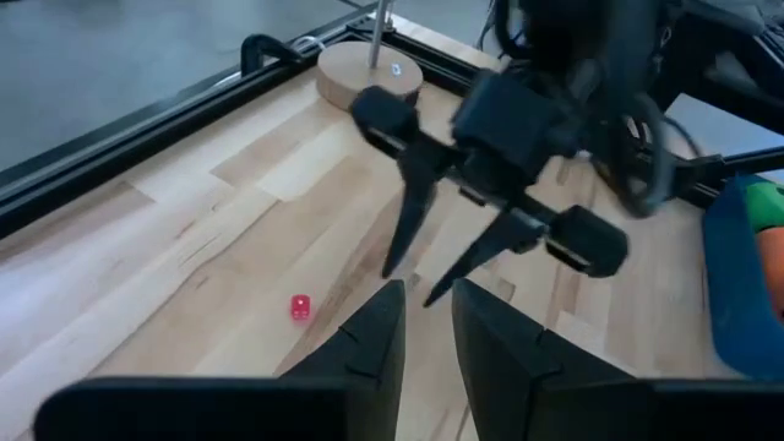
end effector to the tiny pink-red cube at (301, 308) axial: 16.8 centimeters
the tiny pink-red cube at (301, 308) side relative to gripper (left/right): Left
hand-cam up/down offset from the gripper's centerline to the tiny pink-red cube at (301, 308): 10.9 centimeters down
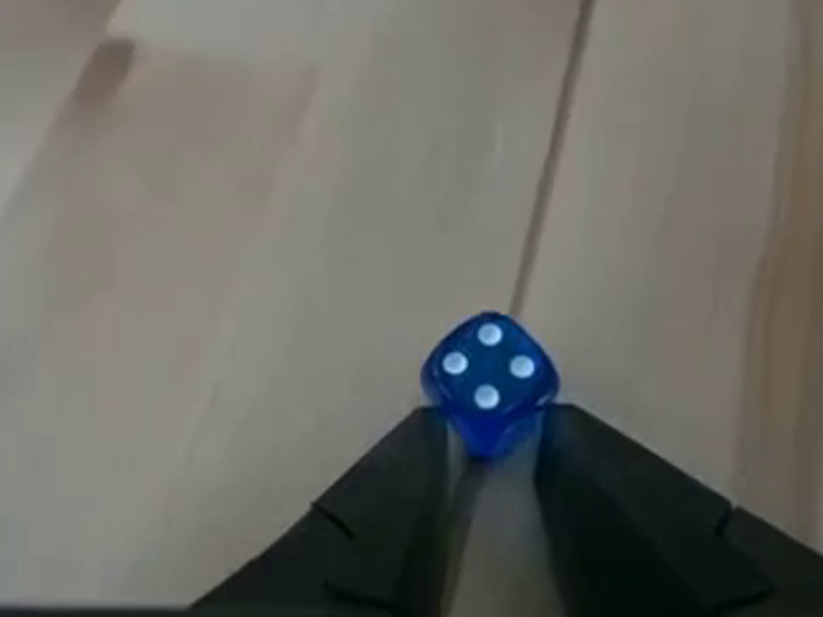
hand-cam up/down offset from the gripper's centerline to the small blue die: 0.8 centimeters up
